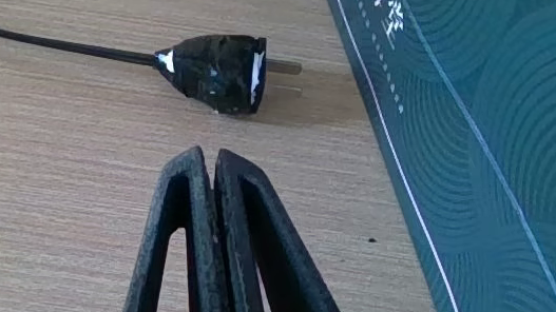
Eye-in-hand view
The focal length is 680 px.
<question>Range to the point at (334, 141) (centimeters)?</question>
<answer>27.3</answer>
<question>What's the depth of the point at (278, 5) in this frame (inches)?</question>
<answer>12.2</answer>
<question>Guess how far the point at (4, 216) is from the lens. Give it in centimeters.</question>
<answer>22.4</answer>
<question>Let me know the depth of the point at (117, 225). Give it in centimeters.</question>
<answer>23.2</answer>
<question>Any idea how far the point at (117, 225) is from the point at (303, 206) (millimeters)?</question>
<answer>68</answer>
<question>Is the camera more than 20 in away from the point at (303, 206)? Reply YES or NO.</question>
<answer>NO</answer>
